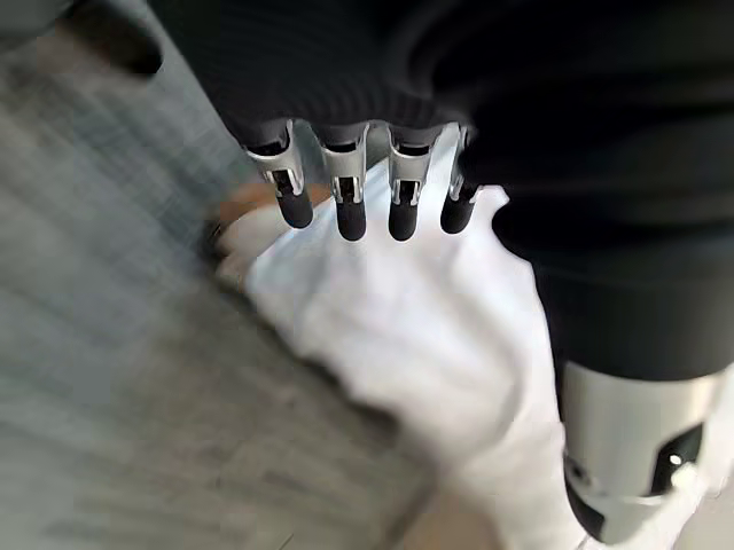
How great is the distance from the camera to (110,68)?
0.48 meters

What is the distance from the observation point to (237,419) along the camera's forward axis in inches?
30.14

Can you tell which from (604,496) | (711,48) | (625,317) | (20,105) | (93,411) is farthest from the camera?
(93,411)

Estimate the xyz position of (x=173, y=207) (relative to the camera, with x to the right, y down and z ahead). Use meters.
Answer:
(-0.315, -0.138, 0.564)

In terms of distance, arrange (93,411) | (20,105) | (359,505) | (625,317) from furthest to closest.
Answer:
(359,505) > (93,411) > (20,105) > (625,317)

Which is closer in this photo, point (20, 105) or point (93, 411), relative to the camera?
point (20, 105)

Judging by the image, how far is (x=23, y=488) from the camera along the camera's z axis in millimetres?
565

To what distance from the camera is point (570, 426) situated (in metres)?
0.08

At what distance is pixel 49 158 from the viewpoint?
467mm

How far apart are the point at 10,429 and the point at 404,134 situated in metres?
0.73

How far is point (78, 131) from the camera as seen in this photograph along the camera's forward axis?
0.47 meters

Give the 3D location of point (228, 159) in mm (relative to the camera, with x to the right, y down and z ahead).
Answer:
(-238, -222, 587)

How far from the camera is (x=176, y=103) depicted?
20.73 inches

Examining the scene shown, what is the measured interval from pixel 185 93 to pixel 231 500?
831mm

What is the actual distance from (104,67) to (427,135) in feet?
1.90

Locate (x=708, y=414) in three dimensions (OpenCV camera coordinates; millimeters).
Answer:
(65, 23, 70)

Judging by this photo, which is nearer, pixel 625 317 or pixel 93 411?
pixel 625 317

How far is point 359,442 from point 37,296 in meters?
0.82

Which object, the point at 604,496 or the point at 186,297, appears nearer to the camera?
the point at 604,496

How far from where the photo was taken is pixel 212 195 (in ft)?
1.93

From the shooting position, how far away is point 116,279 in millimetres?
548

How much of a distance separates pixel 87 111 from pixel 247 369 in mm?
488

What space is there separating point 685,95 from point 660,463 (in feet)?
0.22
